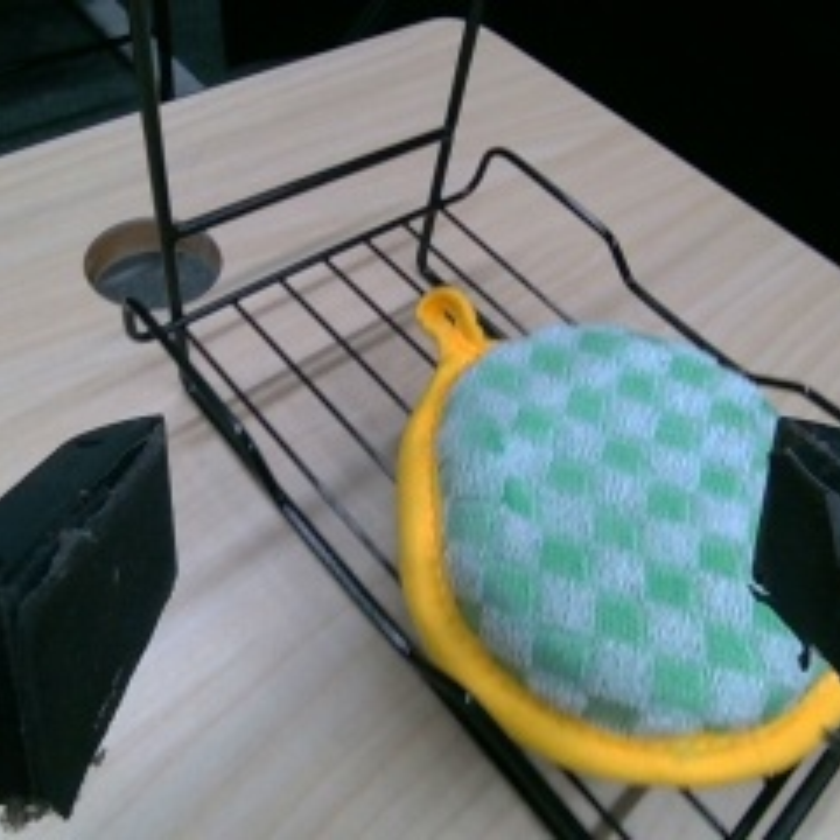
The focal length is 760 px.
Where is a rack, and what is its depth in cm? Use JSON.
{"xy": [295, 404], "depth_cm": 25.5}
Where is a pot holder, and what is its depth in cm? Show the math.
Pixel: (589, 439)
Endpoints: (603, 775), (657, 341)
Size in pixels = sqrt((657 - 603)^2 + (775 - 341)^2) = 437 px
True size: about 10.9 cm
Depth = focal length * true size / size in pixels = 760 * 10.9 / 437 = 19.0 cm
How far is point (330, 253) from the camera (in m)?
0.25
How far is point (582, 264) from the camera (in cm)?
31.8
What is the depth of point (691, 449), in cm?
18.6
